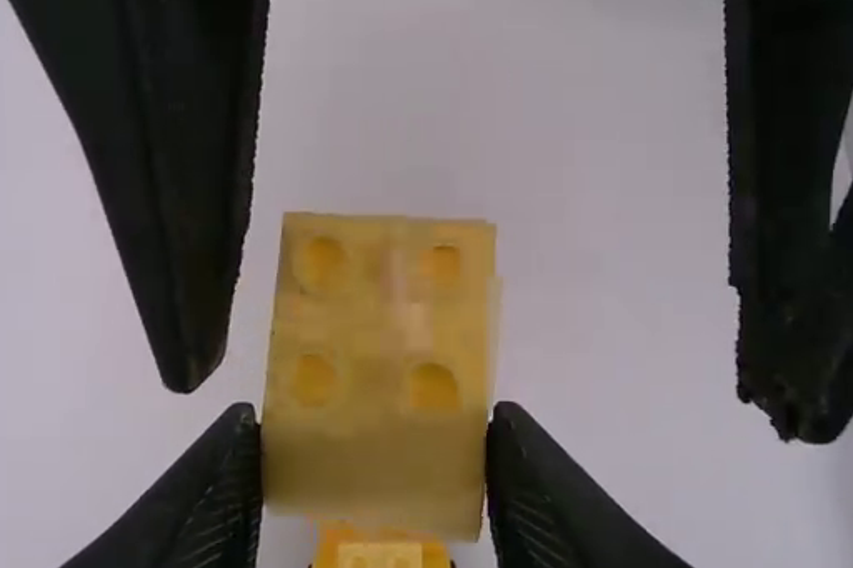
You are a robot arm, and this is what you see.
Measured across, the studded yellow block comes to 1.2 in.
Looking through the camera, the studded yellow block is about 3.7 in away.
